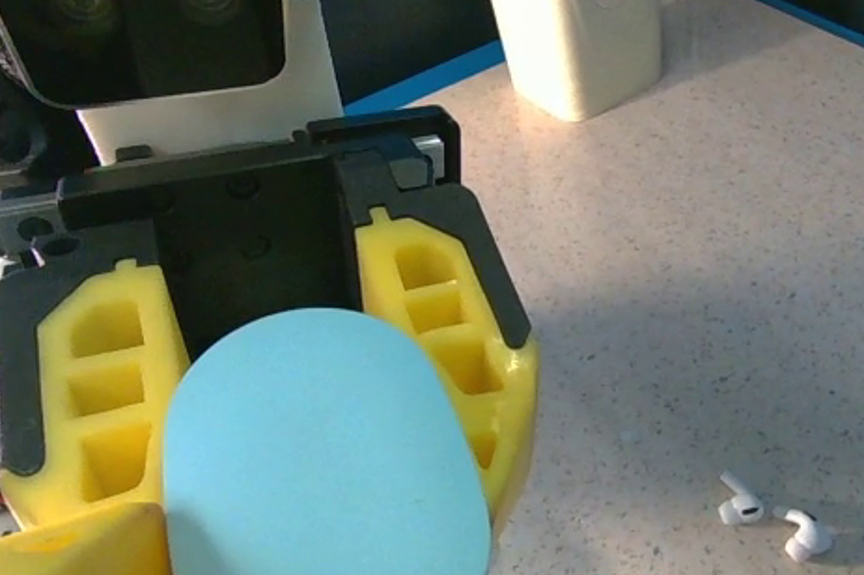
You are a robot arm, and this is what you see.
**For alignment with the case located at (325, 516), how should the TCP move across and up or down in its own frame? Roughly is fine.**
3 centimetres to the left and 0 centimetres up in the gripper's own frame.

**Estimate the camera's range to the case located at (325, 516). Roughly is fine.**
That's 9 centimetres.

